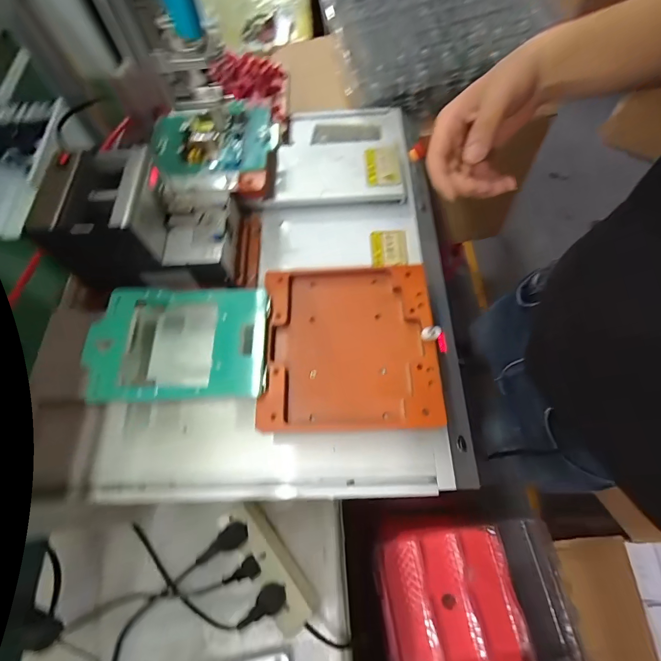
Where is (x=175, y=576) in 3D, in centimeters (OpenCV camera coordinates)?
(-20.6, 32.8, 47.4)

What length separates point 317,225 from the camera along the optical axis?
0.576 meters

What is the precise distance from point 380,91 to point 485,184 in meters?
0.433

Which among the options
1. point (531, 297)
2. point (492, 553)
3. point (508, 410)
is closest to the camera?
point (531, 297)

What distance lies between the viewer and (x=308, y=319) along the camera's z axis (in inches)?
17.30

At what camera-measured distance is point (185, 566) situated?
0.476 m

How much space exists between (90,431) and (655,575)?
4.345 ft

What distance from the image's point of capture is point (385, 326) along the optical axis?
427 mm

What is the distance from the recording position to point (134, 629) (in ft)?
1.580

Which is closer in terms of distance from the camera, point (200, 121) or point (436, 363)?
point (436, 363)

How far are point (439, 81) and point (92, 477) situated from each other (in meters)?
0.816

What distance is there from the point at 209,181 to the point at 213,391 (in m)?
0.322

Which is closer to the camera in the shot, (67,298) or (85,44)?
(85,44)

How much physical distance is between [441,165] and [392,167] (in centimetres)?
24.3

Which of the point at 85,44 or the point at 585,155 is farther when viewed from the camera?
the point at 585,155

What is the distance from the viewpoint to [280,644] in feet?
1.525

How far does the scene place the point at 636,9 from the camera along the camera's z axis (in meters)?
0.305

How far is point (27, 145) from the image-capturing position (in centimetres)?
76.1

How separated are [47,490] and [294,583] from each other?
322 mm

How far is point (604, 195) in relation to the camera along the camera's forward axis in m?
1.746

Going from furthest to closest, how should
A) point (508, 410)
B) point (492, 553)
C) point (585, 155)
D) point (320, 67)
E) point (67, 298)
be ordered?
1. point (585, 155)
2. point (320, 67)
3. point (492, 553)
4. point (508, 410)
5. point (67, 298)

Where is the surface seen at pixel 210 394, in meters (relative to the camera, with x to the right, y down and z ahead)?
(-0.127, 0.068, 0.377)

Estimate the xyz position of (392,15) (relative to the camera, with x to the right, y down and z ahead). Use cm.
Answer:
(12.2, -62.2, 70.0)
